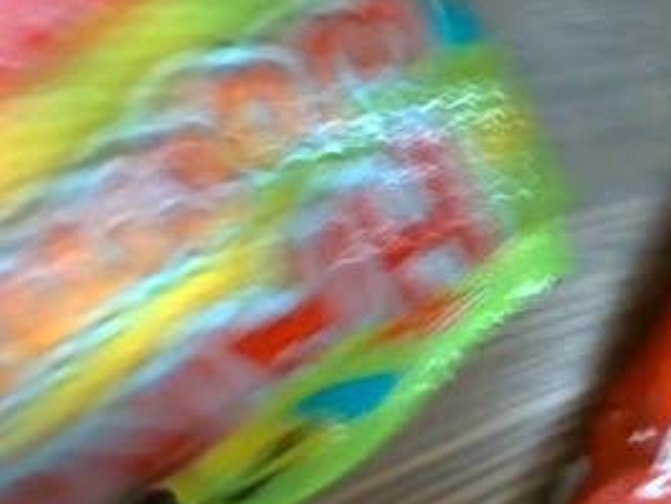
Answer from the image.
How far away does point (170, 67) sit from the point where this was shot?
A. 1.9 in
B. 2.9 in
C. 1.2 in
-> B
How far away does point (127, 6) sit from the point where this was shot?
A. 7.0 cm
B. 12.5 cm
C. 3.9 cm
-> A
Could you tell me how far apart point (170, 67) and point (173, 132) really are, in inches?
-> 0.2 in
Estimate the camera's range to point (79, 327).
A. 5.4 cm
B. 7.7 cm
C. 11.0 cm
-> B
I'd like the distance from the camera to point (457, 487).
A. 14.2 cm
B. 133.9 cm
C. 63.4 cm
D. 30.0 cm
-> A
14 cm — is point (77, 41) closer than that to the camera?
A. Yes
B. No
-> A
